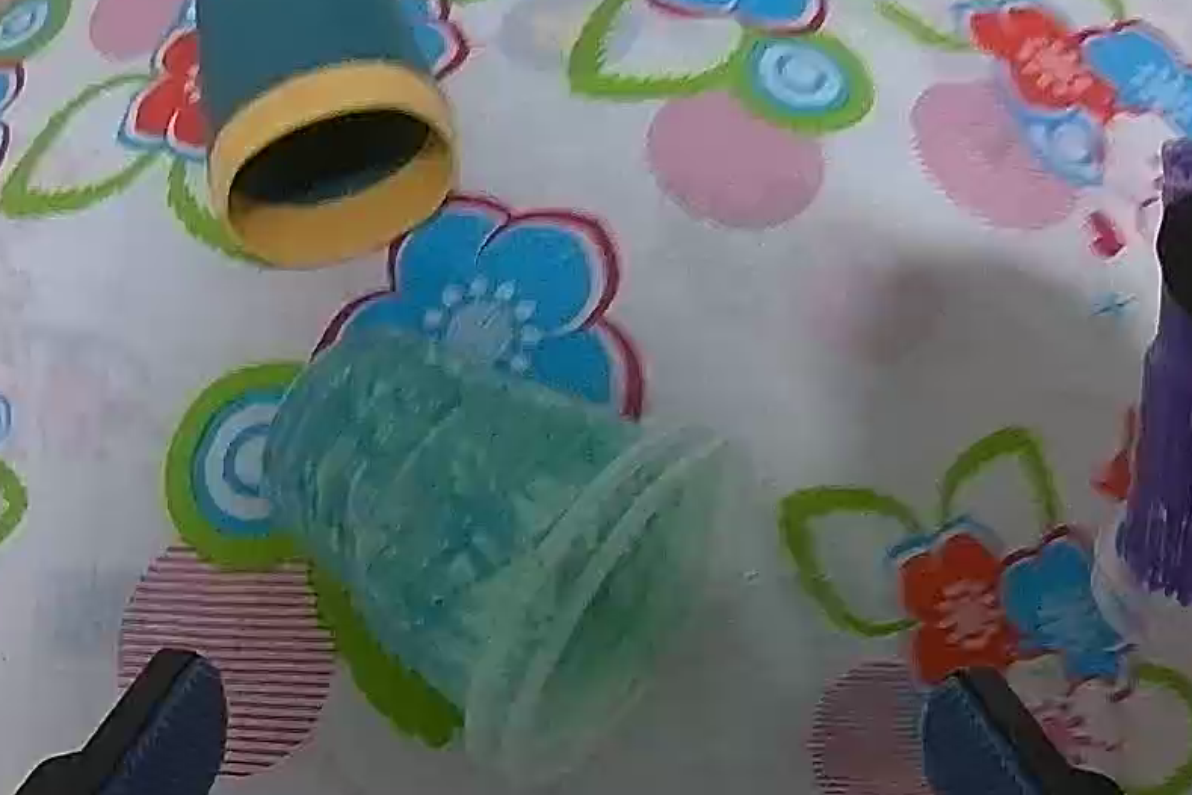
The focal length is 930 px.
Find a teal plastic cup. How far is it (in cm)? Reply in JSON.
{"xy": [485, 544], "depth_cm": 15.1}
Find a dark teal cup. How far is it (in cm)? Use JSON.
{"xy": [319, 106], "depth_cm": 21.3}
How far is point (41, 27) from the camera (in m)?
0.322
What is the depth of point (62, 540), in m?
0.221
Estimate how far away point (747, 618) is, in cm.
20.9
